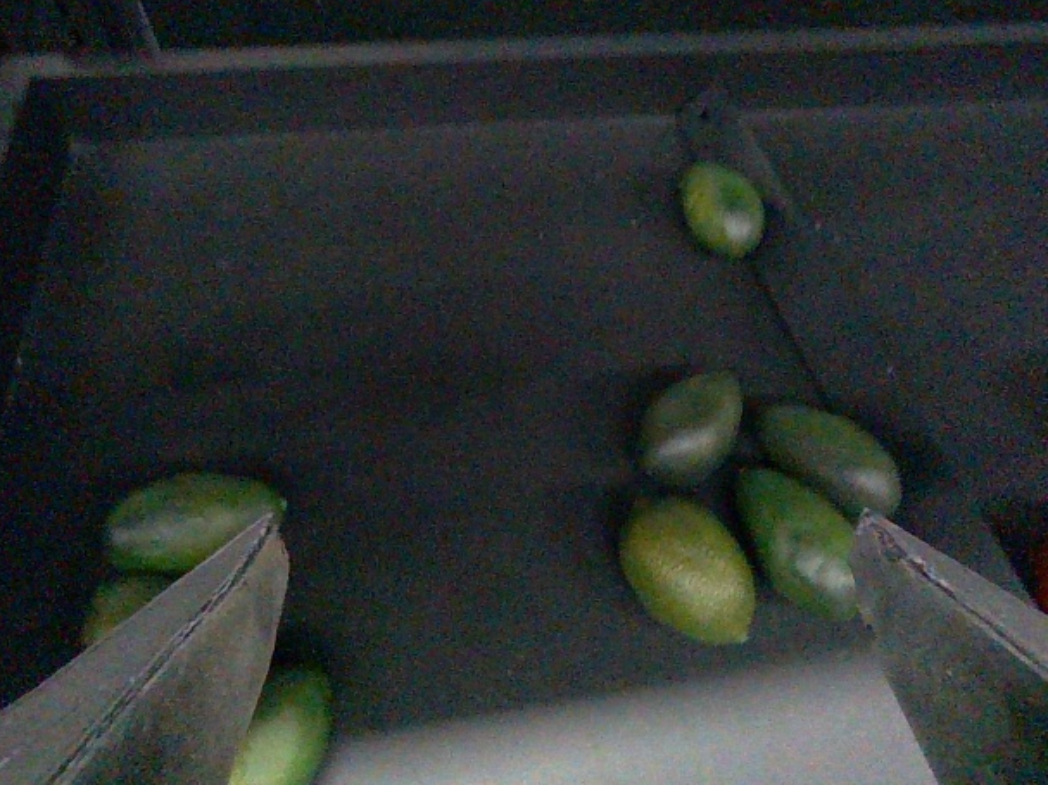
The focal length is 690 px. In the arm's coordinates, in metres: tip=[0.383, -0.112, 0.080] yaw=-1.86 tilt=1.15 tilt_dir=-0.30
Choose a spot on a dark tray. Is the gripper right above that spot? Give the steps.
Dark tray: at (392, 339)
Spot straight below the gripper: (494, 772)
Offset right in the image ≈ -0.082 m
Offset up in the image ≈ 0.295 m
Image right, in the arm's axes = (cos(yaw), sin(yaw)) = (cos(-1.86), sin(-1.86)) = (-0.285, -0.958)
Image up, in the arm's axes = (-sin(yaw), cos(yaw)) = (0.958, -0.285)
Move = offset right × image right + offset up × image up = -0.082 × (-0.285, -0.958) + 0.295 × (0.958, -0.285) = (0.306, -0.006) m
Goal = tip + move = (0.383, -0.112) + (0.306, -0.006) = (0.689, -0.118) m
Distance to move = √(0.306² + (-0.006)²) = 0.306 m
Lined up (within 0.02 m)? 0.306 ≥ 0.02, so no
